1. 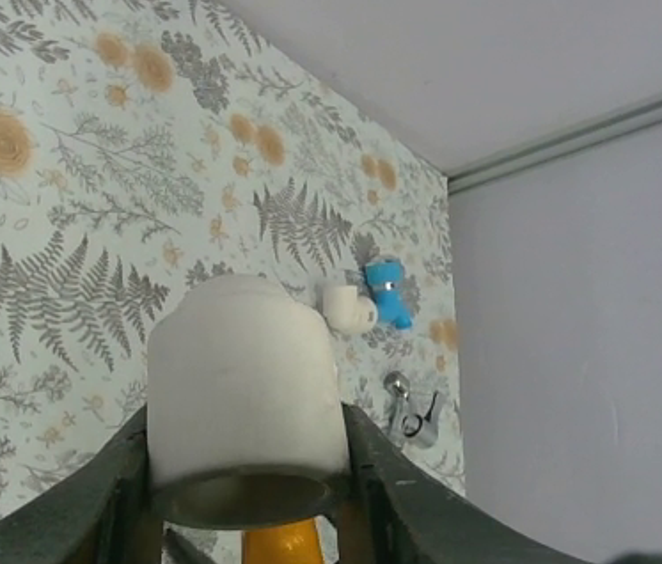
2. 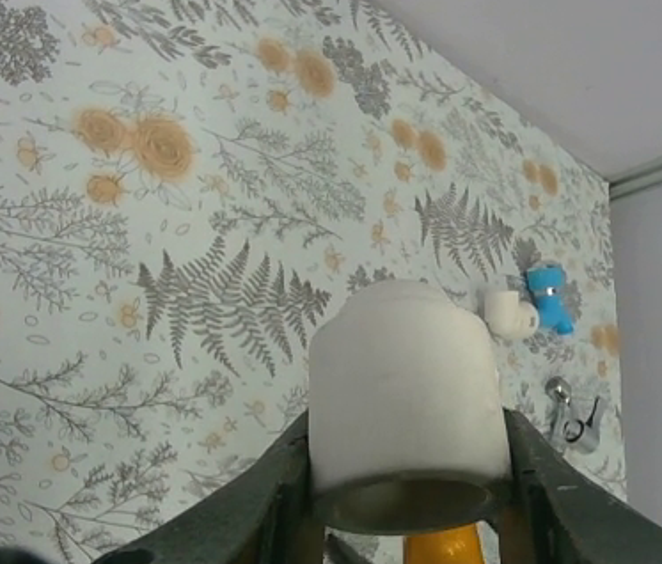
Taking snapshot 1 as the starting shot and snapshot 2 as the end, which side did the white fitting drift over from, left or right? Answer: left
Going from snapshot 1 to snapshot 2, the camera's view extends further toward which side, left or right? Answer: left
